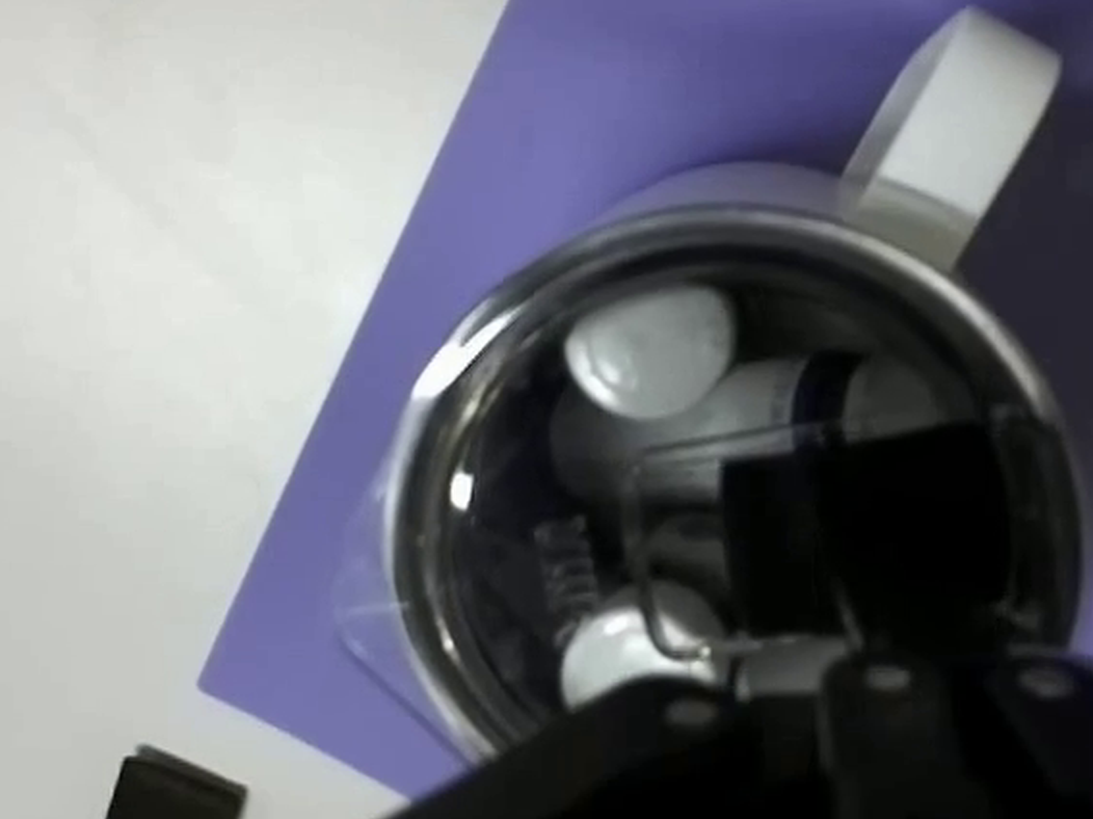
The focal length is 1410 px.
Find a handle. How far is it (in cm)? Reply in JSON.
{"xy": [974, 91], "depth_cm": 17.0}
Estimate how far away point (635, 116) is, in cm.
25.7
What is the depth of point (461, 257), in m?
0.27
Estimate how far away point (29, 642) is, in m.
0.30
